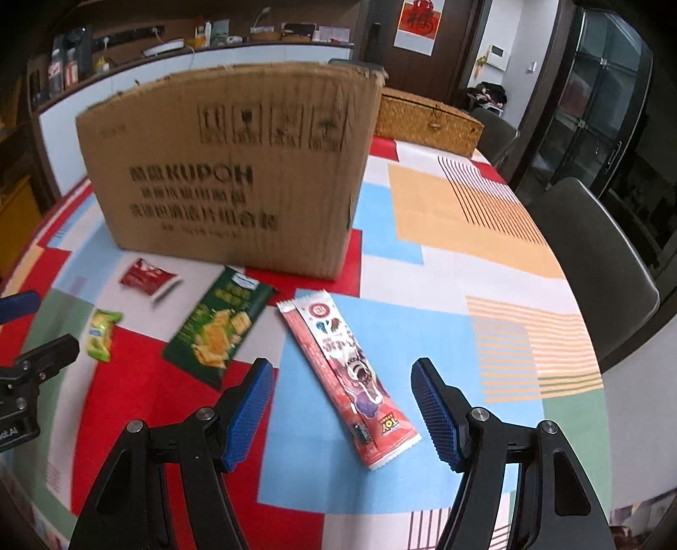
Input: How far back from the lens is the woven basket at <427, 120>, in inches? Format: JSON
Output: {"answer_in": 16.6}
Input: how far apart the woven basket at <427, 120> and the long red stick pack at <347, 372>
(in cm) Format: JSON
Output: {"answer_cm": 50.3}
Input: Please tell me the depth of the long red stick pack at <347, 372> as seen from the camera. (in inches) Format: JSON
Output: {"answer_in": 6.1}
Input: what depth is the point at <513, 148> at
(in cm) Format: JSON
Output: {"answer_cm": 135.7}
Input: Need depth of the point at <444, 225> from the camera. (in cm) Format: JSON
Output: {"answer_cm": 28.6}
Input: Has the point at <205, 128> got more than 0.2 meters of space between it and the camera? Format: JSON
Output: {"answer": false}
